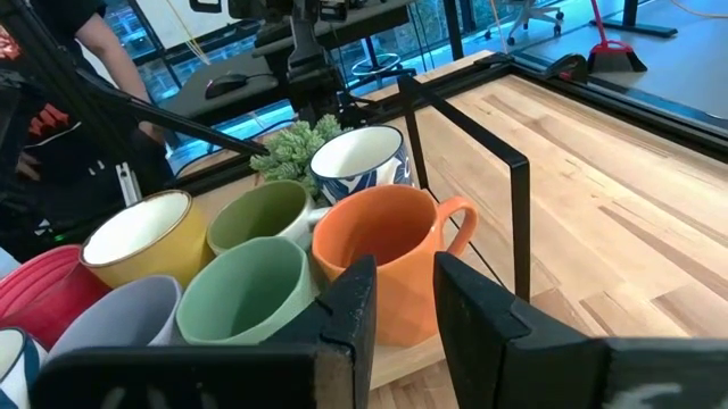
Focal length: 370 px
Question: Which is the closer one to the gripper tips, the blue-and-white patterned ceramic mug located at x=360, y=160 or the orange mug located at x=385, y=223? Tell me briefly.
Answer: It would be the orange mug.

Question: Give the horizontal offset in the image from the fingertips to the plant. Report lengths in centimetres. Tell me briefly.
Answer: It's 9.5 centimeters to the left.

Question: What do the fingertips have to move, sideways, up/down and forward/back, to reach the teal mug located at x=254, y=289, in centimetres? Tell me briefly.
Answer: Head 10.1 centimeters to the left, 10.4 centimeters down and 14.5 centimeters forward.

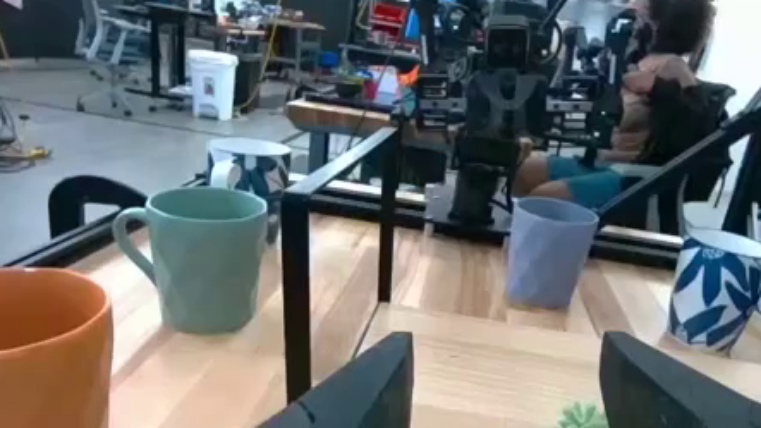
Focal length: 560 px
Question: Which is the closer one to the gripper tips, the teal mug located at x=206, y=253 or the orange mug located at x=11, y=325? Tell me briefly.
Answer: It would be the orange mug.

